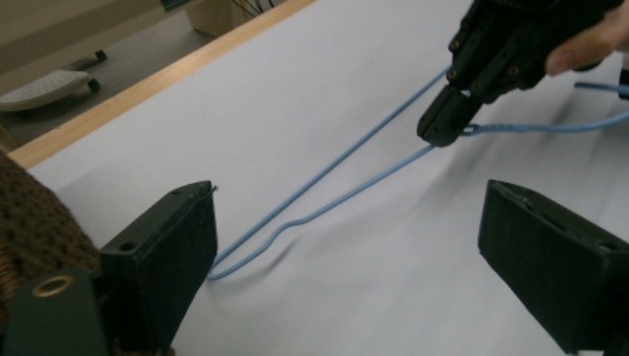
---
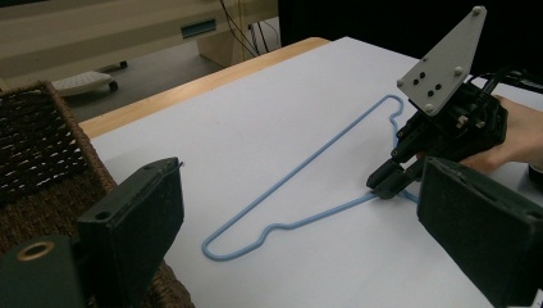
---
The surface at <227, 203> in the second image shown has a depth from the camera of 0.31 m.
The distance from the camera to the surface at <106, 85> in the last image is 1.75 m.
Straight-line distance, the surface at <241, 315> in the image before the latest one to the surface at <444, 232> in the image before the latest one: 0.16 m.
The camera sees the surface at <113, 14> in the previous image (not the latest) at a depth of 1.19 m.
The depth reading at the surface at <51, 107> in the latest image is 0.30 m.
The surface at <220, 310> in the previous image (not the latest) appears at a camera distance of 0.23 m.
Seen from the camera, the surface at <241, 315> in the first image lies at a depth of 0.23 m.
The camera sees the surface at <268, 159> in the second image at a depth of 0.37 m.
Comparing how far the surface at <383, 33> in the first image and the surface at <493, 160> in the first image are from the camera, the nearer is the surface at <493, 160> in the first image.
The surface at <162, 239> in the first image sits 0.07 m from the camera.
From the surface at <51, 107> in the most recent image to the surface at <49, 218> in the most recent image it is 0.12 m.
